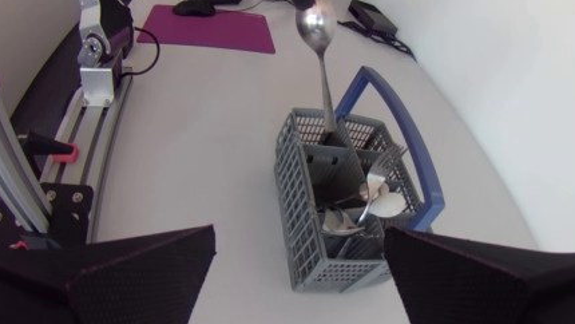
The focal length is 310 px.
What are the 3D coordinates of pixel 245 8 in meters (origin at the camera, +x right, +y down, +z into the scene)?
(-0.142, -0.495, 0.893)

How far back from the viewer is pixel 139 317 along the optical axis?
0.06 meters

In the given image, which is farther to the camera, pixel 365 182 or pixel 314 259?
pixel 365 182

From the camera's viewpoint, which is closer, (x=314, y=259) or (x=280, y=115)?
(x=314, y=259)

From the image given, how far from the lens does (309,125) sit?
437 mm

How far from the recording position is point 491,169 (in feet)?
2.25

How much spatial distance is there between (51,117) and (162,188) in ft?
4.35

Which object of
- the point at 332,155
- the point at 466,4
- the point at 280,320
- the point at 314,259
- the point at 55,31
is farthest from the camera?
the point at 55,31

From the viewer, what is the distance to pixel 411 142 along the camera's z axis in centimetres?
26.8

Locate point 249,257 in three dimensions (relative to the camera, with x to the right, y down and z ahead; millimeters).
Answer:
(-50, 123, 377)

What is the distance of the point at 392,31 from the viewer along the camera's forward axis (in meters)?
1.05

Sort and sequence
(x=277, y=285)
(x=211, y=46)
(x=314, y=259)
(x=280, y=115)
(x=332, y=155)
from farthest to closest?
1. (x=211, y=46)
2. (x=280, y=115)
3. (x=332, y=155)
4. (x=277, y=285)
5. (x=314, y=259)

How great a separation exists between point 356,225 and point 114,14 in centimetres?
42.7

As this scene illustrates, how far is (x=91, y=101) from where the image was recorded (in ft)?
1.34

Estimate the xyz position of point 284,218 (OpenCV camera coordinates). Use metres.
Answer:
(-0.005, 0.078, 0.414)

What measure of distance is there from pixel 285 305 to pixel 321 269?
0.297 feet

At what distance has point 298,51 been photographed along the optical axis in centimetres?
77.7

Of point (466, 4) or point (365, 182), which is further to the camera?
point (466, 4)

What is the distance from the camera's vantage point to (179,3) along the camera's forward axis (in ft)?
2.43

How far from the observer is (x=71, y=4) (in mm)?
1525

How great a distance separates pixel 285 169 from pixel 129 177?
0.748ft

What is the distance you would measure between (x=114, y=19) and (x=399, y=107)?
1.311 ft

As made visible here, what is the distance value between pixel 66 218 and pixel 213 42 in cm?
56.8
